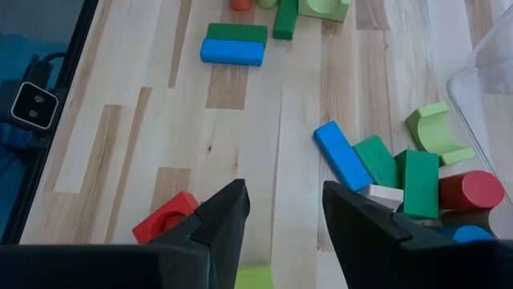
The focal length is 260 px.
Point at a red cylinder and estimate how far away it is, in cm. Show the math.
Pixel: (472, 190)
Edges: (470, 171), (472, 209)
Size in pixels = √((472 − 470)² + (209 − 171)²) = 38 px
Actual size ≈ 3.0 cm
Distance = focal length × actual size ÷ size in pixels = 260 × 3.0 ÷ 38 = 20.5 cm
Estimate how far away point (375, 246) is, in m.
0.067
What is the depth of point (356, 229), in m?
0.077
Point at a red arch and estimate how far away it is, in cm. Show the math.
Pixel: (164, 218)
Edges: (136, 238), (193, 196)
Size in pixels = √((193 − 136)² + (238 − 196)²) = 71 px
Actual size ≈ 6.4 cm
Distance = focal length × actual size ÷ size in pixels = 260 × 6.4 ÷ 71 = 23.4 cm
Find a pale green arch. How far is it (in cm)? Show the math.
Pixel: (433, 131)
Edges: (421, 107), (453, 163)
Size in pixels = √((453 − 421)² + (163 − 107)²) = 64 px
Actual size ≈ 6.1 cm
Distance = focal length × actual size ÷ size in pixels = 260 × 6.1 ÷ 64 = 24.8 cm
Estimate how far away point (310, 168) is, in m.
0.277
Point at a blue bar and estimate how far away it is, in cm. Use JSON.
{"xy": [341, 155], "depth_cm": 26.4}
